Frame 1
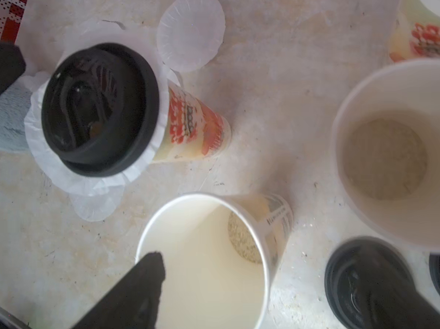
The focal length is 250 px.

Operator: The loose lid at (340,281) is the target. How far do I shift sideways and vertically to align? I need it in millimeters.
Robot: 87 right, 160 down
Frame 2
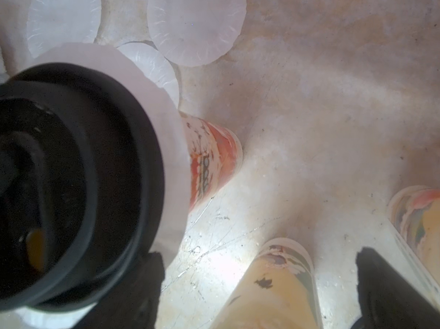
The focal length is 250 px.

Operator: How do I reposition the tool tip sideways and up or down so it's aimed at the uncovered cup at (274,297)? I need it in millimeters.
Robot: 10 right, 58 down
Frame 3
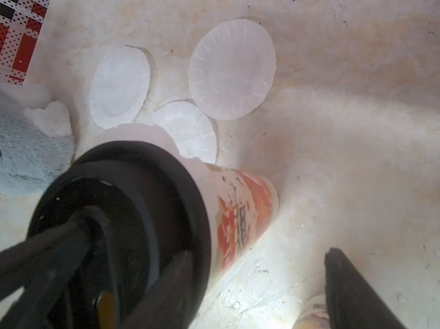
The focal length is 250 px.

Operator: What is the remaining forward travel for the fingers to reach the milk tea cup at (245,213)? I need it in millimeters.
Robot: 58
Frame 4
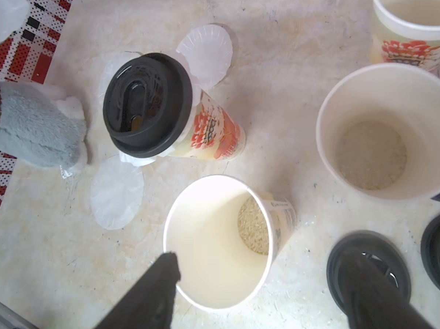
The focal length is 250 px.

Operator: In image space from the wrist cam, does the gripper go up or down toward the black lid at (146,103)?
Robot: up
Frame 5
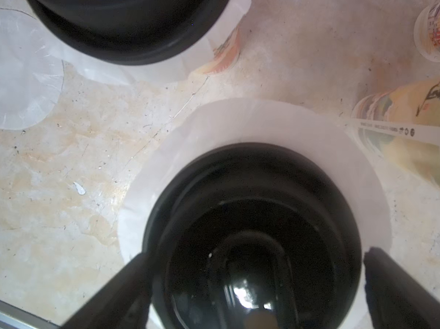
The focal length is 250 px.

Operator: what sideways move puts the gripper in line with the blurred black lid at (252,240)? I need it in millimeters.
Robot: 2 left
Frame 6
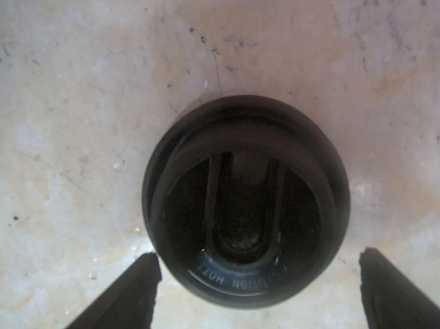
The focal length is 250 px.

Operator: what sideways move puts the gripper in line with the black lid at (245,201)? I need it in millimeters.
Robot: 6 left
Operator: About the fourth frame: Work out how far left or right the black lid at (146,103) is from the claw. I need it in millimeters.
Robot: 94 left
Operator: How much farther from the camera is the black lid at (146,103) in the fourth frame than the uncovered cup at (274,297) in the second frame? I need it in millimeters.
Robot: 61
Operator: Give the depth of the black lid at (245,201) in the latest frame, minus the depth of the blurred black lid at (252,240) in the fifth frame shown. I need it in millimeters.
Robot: 22
